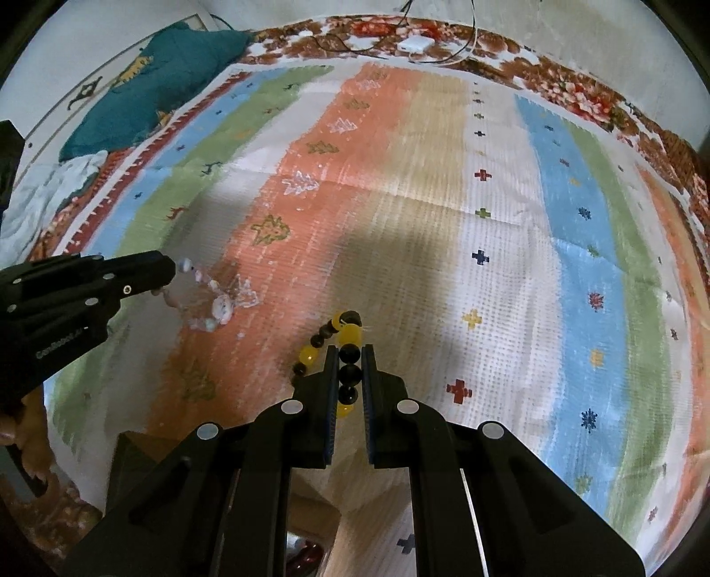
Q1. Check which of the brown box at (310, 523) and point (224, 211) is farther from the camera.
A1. That would be point (224, 211).

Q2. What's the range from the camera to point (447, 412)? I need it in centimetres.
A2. Somewhere near 16.6 cm.

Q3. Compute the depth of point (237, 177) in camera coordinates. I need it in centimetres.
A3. About 28.8 cm from the camera.

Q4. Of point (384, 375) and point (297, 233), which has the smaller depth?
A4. Point (384, 375) is in front.

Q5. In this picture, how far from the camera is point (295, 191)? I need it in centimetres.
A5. 26.8 cm from the camera.

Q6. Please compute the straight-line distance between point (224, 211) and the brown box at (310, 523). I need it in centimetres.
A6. Straight line: 29.7 cm.

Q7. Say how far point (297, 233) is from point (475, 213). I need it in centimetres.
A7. 17.3 cm

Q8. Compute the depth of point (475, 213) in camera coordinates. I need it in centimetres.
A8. Approximately 24.3 cm.

